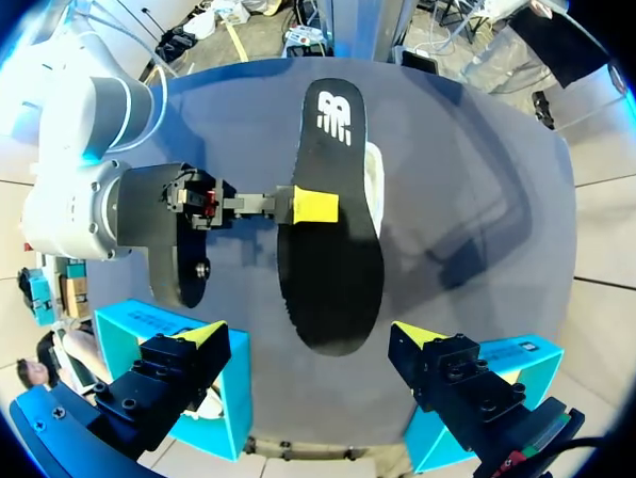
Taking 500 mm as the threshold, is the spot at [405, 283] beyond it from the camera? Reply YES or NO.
NO

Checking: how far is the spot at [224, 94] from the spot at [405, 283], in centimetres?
Somewhere around 58.2 cm.

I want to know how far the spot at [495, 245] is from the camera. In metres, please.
That's 0.390 m.

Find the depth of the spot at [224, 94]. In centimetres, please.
42.7 cm or so.

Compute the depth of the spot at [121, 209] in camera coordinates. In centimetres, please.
The spot at [121, 209] sits about 12.4 cm away.

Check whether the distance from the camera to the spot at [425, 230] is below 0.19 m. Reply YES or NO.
NO

